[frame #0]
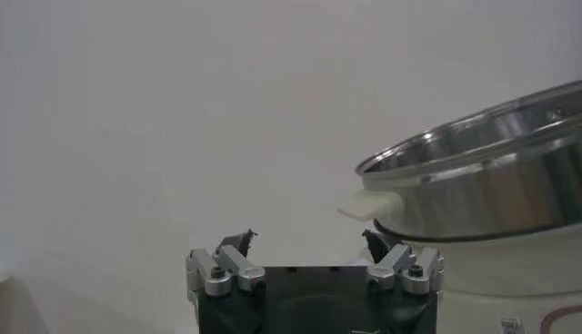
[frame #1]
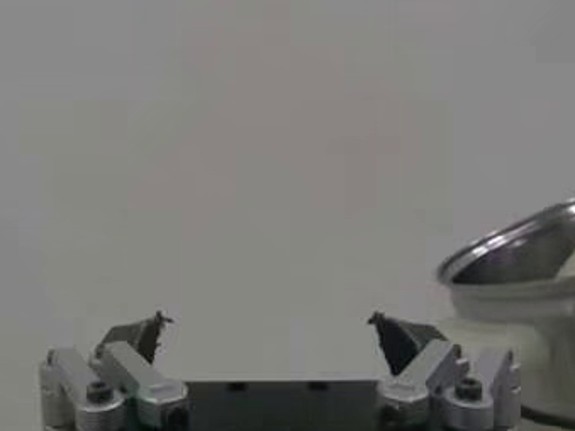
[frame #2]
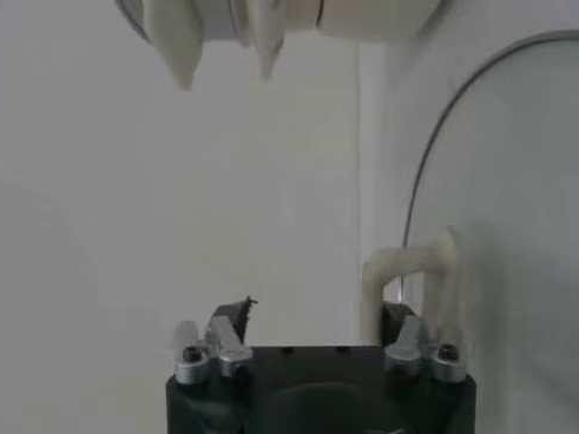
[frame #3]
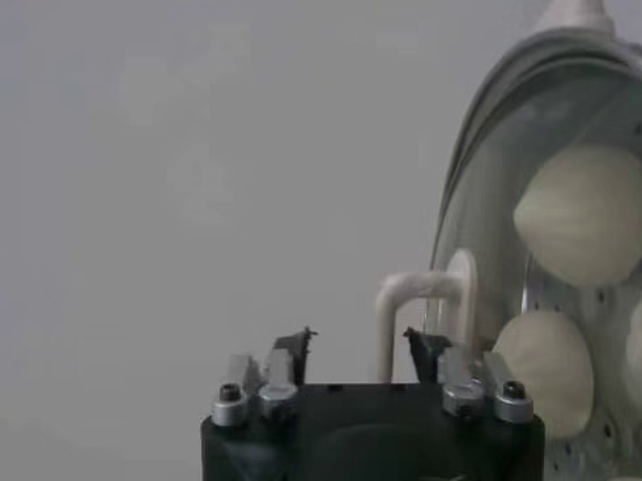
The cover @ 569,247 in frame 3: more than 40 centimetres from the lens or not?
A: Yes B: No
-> B
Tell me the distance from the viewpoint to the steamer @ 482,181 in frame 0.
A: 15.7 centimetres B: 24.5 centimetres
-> B
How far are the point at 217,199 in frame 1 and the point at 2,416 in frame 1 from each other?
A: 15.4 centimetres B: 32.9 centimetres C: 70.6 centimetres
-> B
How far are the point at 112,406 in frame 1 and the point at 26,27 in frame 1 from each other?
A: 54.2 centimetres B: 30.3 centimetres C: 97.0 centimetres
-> A
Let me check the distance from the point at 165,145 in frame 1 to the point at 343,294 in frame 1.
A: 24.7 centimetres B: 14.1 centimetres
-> A
